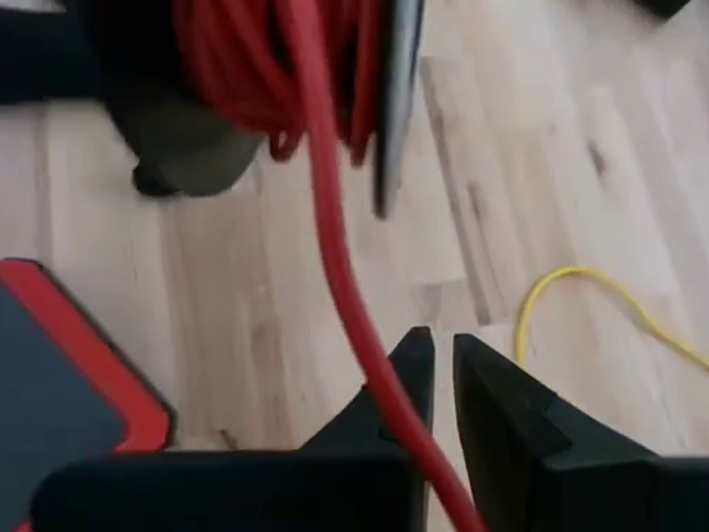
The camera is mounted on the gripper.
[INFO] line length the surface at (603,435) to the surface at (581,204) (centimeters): 31.5
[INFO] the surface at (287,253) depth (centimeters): 27.6
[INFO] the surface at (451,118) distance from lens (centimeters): 33.0
